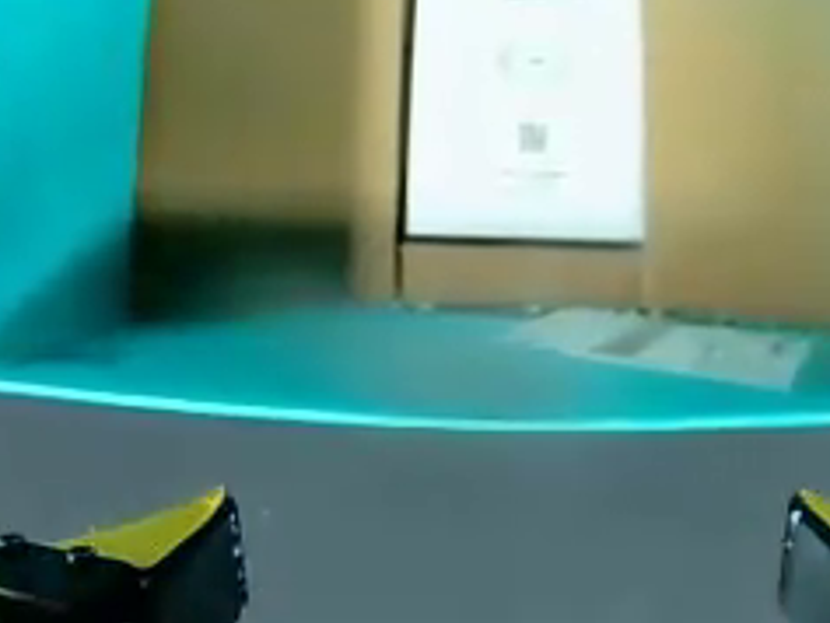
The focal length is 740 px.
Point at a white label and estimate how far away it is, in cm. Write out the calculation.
Location: (527, 103)
Opposite edges: (411, 78), (642, 78)
Span in pixels = 642 - 411 = 231 px
True span ~ 11.0 cm
Depth = focal length * true span / span in pixels = 740 * 11.0 / 231 = 35.2 cm
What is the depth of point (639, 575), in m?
0.354
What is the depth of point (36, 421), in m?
0.346
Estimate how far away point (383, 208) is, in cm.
34.6
